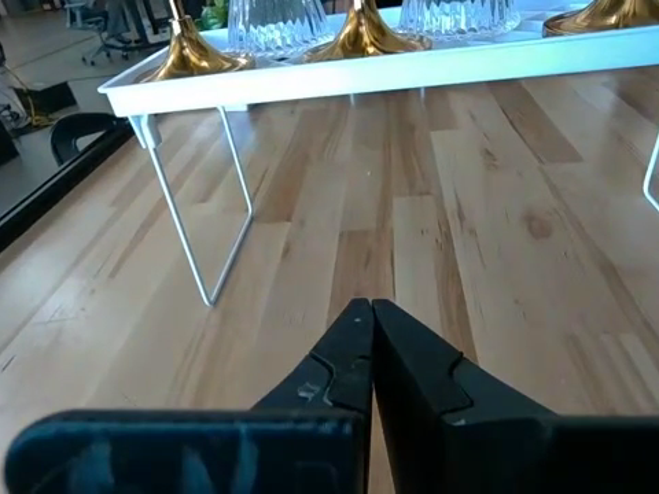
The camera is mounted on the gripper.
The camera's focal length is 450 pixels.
Looking at pixel (599, 258) and pixel (621, 365), what sits nearer the lens is pixel (621, 365).
Between pixel (603, 104) and pixel (139, 320), the one that comes first in depth is pixel (139, 320).
In this image, the depth of pixel (205, 294) is roughly 31.6 centimetres.
In this photo, of pixel (58, 279) and pixel (540, 362), the one closer to the camera is pixel (540, 362).
A straight line from pixel (621, 365) to pixel (603, 104) would be 37.3 centimetres long.
